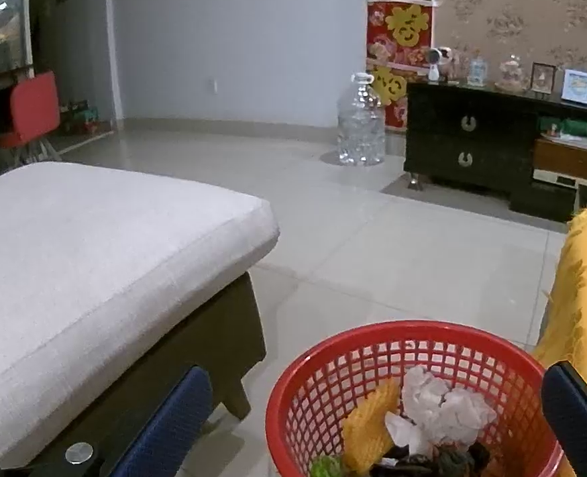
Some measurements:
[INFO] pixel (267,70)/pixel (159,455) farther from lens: Pixel (267,70)
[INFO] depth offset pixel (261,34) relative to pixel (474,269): 118 cm
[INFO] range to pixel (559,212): 130 cm
